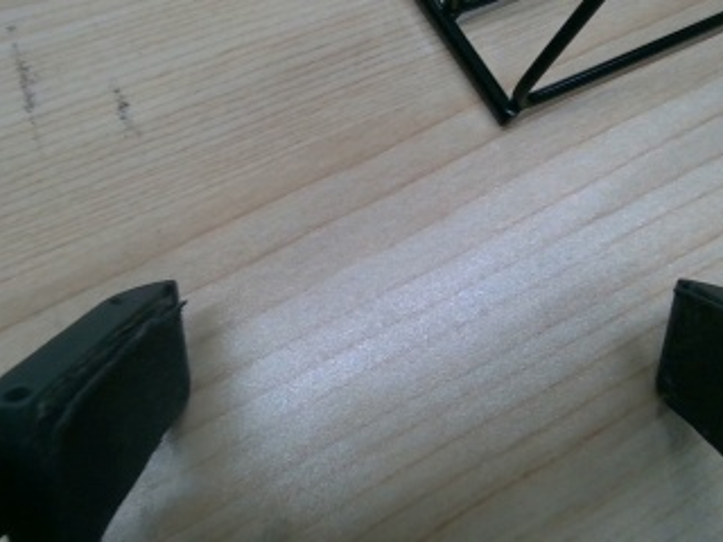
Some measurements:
Question: Please compare the spot at pixel (303, 423) and the spot at pixel (105, 127) and say which is nearer to the camera.
Answer: It's the spot at pixel (303, 423).

Question: Measure the straight-line distance from the spot at pixel (676, 95) to the spot at pixel (247, 364).
Answer: Around 11.9 centimetres, point to point.

Question: What is the depth value of the spot at pixel (676, 95)?
Answer: It's 11.8 centimetres away.

Question: Checking: how far is the spot at pixel (247, 364) from my camera right now?
Answer: That's 10.0 centimetres.

Question: How far are the spot at pixel (105, 127) and the spot at pixel (538, 299) from each other?
Answer: Best guess: 10.9 centimetres.

Question: Work out how far the spot at pixel (543, 371) is from the camera's viewpoint.
Answer: I'd say 9.8 centimetres.

